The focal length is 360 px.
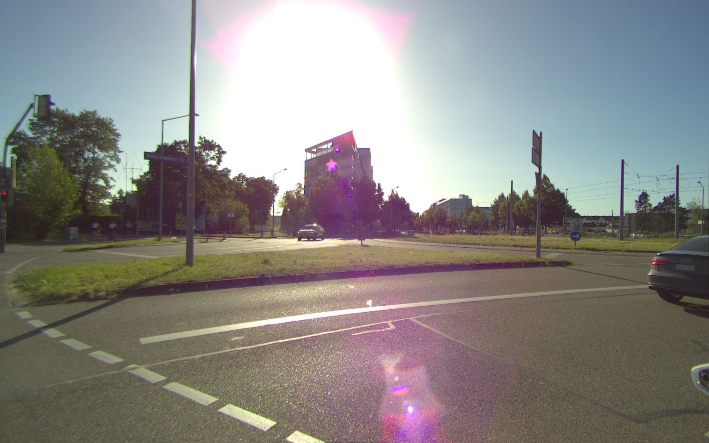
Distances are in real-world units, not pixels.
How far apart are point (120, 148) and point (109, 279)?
73890 mm

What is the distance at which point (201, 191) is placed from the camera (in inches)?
2493

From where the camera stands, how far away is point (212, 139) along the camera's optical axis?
61.5 meters

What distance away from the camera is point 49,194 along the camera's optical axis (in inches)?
1109

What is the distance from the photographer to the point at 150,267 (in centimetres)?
916

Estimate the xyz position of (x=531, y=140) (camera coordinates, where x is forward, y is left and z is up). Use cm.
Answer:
(1419, -682, 313)

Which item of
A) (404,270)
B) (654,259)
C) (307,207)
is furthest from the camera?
(307,207)

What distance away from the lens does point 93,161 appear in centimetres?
6038

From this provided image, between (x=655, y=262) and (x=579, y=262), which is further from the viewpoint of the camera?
(x=579, y=262)

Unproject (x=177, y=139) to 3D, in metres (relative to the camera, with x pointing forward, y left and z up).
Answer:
(62.95, 31.12, 14.13)

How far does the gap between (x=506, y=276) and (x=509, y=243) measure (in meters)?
15.3

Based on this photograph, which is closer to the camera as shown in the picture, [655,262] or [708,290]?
[708,290]

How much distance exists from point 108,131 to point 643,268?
72.6 metres

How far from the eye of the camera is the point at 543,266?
12.3 m

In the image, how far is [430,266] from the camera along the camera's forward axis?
1140 cm

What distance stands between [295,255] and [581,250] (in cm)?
1618

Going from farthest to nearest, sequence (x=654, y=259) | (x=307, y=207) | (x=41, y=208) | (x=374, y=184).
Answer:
(x=374, y=184) > (x=307, y=207) > (x=41, y=208) > (x=654, y=259)

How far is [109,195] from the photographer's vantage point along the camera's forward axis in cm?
5692

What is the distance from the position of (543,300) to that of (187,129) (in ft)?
31.8

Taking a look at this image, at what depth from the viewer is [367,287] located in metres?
8.26

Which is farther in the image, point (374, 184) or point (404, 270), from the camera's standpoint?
point (374, 184)

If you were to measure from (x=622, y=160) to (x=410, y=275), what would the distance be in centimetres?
4146

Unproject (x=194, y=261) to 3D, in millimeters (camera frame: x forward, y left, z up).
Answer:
(10248, 4579, -1010)
